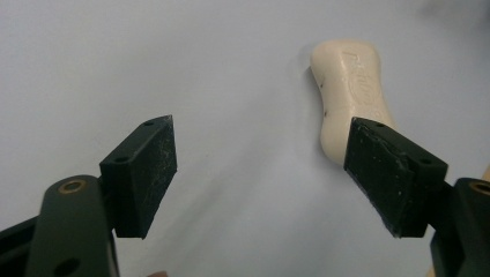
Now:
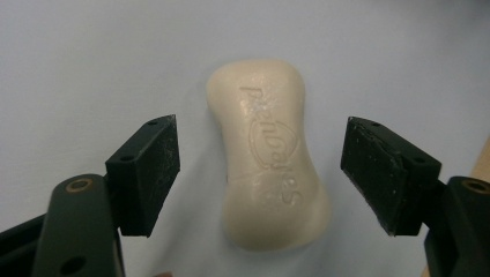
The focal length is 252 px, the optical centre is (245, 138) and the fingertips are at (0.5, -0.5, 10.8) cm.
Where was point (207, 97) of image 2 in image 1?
[312, 59]
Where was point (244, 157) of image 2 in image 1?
[344, 95]
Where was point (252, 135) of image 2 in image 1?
[351, 82]
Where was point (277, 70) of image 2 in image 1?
[367, 46]
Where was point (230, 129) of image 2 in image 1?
[333, 78]
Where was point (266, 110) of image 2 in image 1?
[360, 67]
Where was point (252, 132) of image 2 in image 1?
[350, 80]
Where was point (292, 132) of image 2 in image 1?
[377, 83]
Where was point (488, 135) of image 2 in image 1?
out of view
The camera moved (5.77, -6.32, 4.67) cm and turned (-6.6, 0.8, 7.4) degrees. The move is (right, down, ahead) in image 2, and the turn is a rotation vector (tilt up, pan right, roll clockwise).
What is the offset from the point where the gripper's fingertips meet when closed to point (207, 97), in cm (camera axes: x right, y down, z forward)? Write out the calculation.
In image 1: (312, 59)
Lens distortion: small
With the camera's turn undone = (312, 59) rotated by (6.6, -0.8, -7.4) degrees = (298, 18)
Parallax in x = 298 - 207 = 91 px
Pixels from centre = 298 - 245 = 53 px
Depth = (focal length * move right - pixels from centre * move ahead) / parallax = (252 * 5.77 - 53 * 4.67) / 91 = (1454.04 - 247.51) / 91 = 1206.53 / 91 = 13.3 cm
Right of the camera = (x - centre x) * depth / focal length = (207 - 245) * 13.3 / 252 = -2.0 cm
Down from the camera = (y - centre y) * depth / focal length = (97 - 138) * 13.3 / 252 = -2.2 cm
Offset = (right, down, depth) - fingertips = (-2.0, -2.2, 13.3) - (0.5, -0.5, 10.8) = (-2.5, -1.7, 2.5) cm
Is that point where the fingertips would close? no
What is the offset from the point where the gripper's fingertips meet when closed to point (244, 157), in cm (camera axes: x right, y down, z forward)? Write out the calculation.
In image 1: (344, 95)
Lens distortion: small
With the camera's turn undone = (344, 95) rotated by (6.6, -0.8, -7.4) degrees = (334, 52)
Parallax in y = 52 - 157 = -105 px
Pixels from centre = 52 - 138 = -86 px
Depth = (focal length * move down - pixels from centre * move ahead) / parallax = (252 * (-6.32) - (-86) * 4.67) / (-105) = (-1592.64 - (-401.62)) / (-105) = -1191.02 / (-105) = 11.3 cm
Right of the camera = (x - centre x) * depth / focal length = (244 - 245) * 11.3 / 252 = 0.0 cm
Down from the camera = (y - centre y) * depth / focal length = (157 - 138) * 11.3 / 252 = 0.9 cm
Offset = (right, down, depth) - fingertips = (0.0, 0.9, 11.3) - (0.5, -0.5, 10.8) = (-0.5, 1.4, 0.5) cm
Is that point where the fingertips would close? maybe
